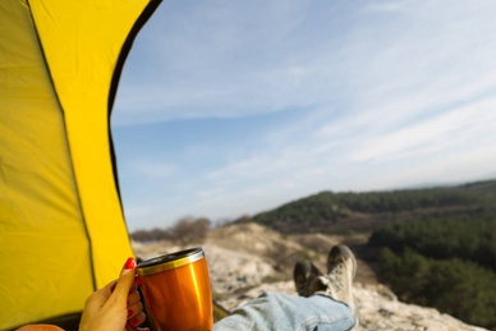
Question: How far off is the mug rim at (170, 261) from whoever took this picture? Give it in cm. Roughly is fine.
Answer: about 44 centimetres

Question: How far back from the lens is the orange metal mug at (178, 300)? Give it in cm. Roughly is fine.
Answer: about 46 centimetres

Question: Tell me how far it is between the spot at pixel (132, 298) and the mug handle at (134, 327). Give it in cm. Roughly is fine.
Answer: about 4 centimetres

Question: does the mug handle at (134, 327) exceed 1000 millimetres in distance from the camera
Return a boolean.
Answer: false

